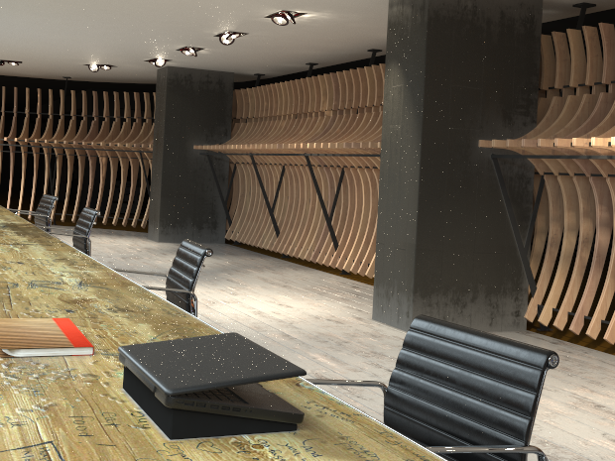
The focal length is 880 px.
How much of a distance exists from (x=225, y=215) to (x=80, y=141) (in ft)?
10.9

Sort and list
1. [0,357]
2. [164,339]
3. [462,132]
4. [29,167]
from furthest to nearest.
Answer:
[29,167], [462,132], [164,339], [0,357]

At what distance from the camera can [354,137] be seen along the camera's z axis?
33.3 feet

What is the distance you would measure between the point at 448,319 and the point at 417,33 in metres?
2.30

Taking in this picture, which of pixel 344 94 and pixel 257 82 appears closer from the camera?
pixel 344 94

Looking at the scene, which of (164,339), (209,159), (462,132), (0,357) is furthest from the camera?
(209,159)

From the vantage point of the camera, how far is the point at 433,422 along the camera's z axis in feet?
6.95

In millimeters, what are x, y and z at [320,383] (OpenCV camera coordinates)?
(33, 377, 2220)

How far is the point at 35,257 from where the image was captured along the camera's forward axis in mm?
4087

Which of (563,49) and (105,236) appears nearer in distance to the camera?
(563,49)

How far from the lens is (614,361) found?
6.35 m

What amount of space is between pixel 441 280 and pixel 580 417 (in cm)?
241

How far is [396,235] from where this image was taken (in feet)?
23.7

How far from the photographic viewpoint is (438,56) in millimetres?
6896

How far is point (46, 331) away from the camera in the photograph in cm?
224

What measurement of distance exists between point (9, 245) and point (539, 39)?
473 centimetres

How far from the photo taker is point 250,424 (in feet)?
5.12

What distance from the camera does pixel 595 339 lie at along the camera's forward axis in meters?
6.79

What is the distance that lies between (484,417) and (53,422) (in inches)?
37.0

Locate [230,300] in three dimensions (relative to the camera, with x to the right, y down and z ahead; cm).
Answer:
(-71, 64, 813)

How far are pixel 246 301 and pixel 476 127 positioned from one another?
2.64 m

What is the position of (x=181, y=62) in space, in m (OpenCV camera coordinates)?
(-1.92, -2.54, 13.14)

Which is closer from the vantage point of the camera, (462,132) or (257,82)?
(462,132)
